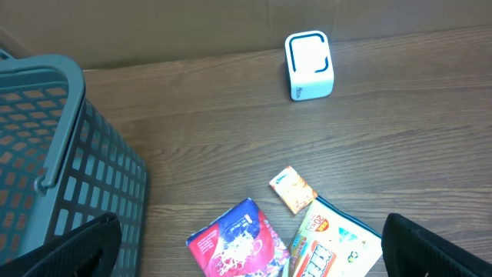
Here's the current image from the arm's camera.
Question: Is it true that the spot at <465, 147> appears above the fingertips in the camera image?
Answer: Yes.

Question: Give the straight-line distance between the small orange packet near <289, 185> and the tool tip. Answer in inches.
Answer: 14.8 in.

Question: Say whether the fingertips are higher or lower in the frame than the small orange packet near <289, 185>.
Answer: Lower.

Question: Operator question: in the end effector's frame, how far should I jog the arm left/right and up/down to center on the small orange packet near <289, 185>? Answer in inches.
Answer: Right by 3.1 in, down by 8.1 in.

